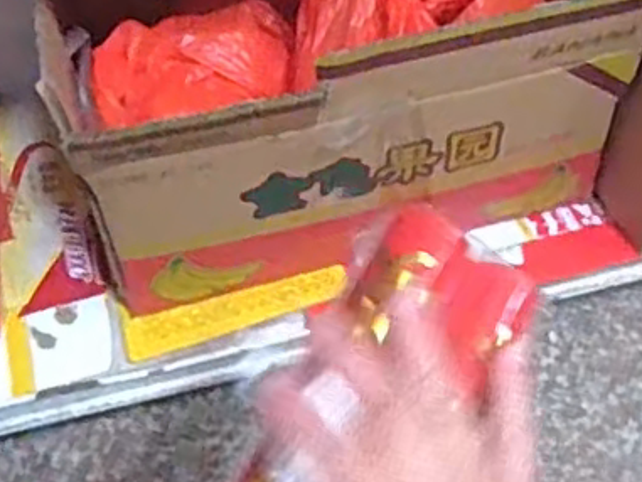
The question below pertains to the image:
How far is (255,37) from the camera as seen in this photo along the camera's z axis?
740 millimetres

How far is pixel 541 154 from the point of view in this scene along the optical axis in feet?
2.490

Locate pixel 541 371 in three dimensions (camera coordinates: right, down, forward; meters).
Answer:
(0.211, 0.124, 0.915)

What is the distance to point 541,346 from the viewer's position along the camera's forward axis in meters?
0.925

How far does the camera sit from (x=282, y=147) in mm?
664

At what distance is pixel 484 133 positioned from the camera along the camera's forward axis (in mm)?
718

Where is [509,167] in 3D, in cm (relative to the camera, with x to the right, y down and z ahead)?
(15.2, -6.0, 76.2)

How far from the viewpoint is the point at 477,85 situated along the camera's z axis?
67.2cm

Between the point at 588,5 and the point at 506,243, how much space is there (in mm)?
249

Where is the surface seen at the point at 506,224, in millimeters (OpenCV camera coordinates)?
(163, -15, 835)

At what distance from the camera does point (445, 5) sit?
69.3 cm

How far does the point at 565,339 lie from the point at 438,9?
385mm

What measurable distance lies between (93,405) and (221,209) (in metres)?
0.201

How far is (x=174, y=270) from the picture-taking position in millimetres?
762

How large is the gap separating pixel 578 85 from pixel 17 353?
503mm

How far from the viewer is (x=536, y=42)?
656 millimetres
